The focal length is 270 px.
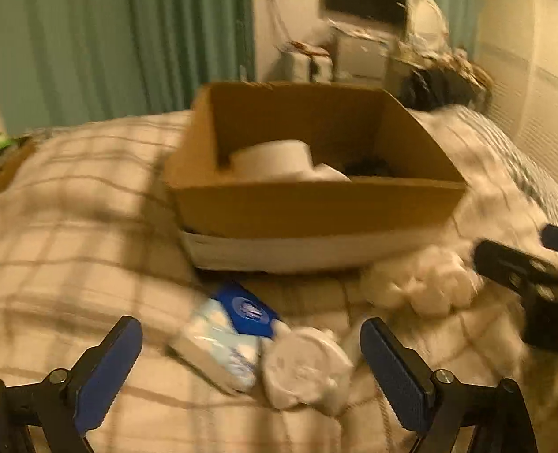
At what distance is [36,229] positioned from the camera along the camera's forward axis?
6.96 inches

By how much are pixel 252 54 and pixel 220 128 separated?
2.00 meters

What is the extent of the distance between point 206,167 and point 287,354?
19.7 centimetres

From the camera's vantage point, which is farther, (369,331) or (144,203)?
(144,203)

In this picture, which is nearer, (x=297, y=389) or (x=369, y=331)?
(x=369, y=331)

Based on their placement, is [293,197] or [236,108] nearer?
[293,197]

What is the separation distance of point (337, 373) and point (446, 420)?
96 millimetres

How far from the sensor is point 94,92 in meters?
1.07

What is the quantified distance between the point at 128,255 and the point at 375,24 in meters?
2.50

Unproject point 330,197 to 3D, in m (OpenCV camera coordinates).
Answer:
(0.031, -0.018, 0.161)

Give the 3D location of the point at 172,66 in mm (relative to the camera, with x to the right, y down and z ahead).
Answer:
(-817, -1315, 1800)

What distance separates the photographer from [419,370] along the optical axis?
69 millimetres

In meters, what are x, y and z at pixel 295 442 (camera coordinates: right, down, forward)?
(0.013, 0.120, 0.117)

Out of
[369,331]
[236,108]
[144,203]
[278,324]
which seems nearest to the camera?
[369,331]

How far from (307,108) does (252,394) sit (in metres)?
0.29

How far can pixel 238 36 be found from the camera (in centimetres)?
176.5

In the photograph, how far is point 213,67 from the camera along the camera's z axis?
1.88m

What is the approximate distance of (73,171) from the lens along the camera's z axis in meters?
0.21

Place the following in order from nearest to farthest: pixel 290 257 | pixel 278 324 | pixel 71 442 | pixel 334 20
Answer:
pixel 71 442 < pixel 278 324 < pixel 290 257 < pixel 334 20

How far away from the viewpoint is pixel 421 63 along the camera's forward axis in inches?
67.94

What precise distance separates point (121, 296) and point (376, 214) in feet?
0.59

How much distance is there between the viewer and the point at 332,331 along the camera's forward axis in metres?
0.21

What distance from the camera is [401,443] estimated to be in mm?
119
